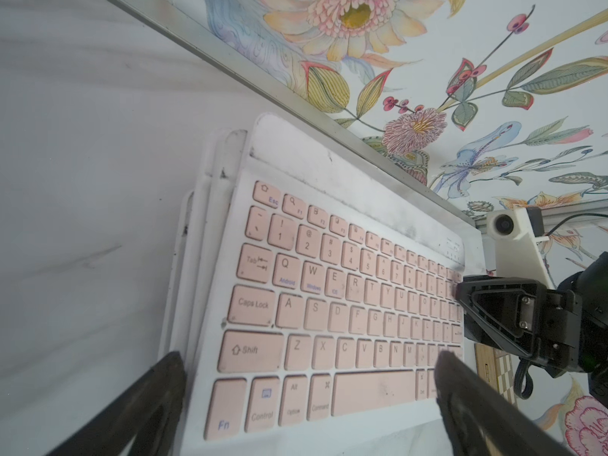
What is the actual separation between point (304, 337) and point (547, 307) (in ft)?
0.805

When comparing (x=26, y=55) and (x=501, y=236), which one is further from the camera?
(x=501, y=236)

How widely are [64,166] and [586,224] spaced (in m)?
0.830

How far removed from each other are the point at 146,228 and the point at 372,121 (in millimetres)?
270

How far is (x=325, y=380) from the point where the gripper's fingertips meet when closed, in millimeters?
39

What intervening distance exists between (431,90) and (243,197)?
0.262 m

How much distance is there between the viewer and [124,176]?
134 millimetres

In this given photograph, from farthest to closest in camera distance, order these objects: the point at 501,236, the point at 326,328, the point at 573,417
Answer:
the point at 573,417 → the point at 501,236 → the point at 326,328

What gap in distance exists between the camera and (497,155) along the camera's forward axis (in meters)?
0.398

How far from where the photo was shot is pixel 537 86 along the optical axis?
0.265 metres

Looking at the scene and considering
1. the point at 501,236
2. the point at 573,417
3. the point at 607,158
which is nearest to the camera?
the point at 501,236

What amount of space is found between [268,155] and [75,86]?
9.9 centimetres

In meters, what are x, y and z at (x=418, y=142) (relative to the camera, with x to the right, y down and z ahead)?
(0.164, -0.114, 0.358)

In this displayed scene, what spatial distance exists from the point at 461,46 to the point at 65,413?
347 mm

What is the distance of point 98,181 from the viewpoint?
0.416 ft

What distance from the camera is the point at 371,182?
6.61 inches

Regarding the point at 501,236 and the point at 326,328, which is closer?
the point at 326,328

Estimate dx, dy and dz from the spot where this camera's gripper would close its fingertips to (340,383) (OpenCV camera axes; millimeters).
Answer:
(16, 27, 37)

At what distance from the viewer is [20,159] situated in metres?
0.110

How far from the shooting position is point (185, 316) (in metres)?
0.100

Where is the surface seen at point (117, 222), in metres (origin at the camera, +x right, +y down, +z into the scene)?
(-0.093, -0.003, 0.129)

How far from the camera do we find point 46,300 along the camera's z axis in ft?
0.360

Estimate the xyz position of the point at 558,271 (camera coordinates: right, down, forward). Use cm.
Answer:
(57.0, 9.2, 55.4)

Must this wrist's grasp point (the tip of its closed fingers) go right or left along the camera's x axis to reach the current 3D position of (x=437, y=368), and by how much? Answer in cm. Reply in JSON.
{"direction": "right", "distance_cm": 4.7}

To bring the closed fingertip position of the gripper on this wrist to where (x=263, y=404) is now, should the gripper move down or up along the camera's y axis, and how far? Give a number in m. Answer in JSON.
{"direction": "down", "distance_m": 0.019}

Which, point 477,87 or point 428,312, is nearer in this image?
point 428,312

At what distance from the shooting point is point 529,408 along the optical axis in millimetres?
554
